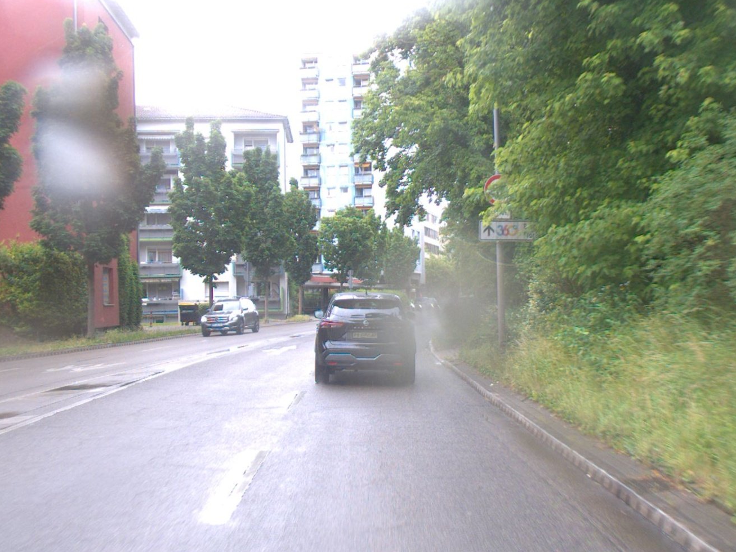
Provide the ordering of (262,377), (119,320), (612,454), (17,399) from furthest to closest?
(119,320), (262,377), (17,399), (612,454)

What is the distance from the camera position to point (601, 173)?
13.8 metres

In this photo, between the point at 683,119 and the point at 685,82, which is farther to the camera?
the point at 683,119

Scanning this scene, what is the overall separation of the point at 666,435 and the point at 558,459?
64.4 inches

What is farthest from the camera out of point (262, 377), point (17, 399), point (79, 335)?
point (79, 335)

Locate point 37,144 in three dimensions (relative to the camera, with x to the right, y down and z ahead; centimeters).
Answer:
(-1411, -534, 3954)

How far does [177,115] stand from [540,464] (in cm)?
7177

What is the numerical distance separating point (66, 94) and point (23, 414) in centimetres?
2452

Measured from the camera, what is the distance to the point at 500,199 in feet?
52.0

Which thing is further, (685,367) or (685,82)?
(685,82)

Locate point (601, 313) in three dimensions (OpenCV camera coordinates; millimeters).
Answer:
(3441, 525, 13269)

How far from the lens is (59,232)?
110 ft

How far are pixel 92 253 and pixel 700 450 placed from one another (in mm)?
29813

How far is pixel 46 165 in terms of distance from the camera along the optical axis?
3331 cm

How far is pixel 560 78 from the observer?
47.5 ft

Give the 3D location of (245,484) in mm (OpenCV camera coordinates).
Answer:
(-1043, 1689, 7764)

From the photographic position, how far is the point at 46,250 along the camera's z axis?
34784 mm

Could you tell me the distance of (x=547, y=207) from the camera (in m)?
14.6

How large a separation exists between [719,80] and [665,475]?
19.4ft

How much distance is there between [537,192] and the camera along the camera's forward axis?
46.1ft

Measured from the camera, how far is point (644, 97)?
46.5 ft

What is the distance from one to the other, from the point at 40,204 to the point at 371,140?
46.3 feet

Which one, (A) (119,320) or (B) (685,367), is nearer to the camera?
(B) (685,367)
